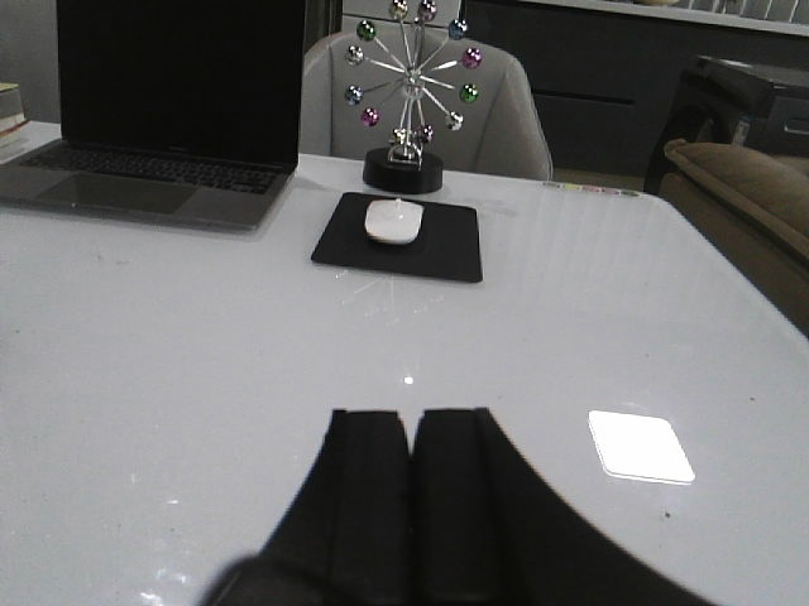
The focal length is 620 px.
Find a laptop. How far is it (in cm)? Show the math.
Position in the image: (181, 89)
Edge pixels: (61, 106), (299, 117)
Size in pixels = sqrt((299 - 61)^2 + (117 - 106)^2) = 238 px
Actual size: about 29.4 cm
Distance = focal length * actual size / size in pixels = 620 * 29.4 / 238 = 76.6 cm
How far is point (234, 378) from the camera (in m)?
0.412
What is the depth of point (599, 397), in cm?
43.8
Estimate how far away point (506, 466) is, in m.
0.094
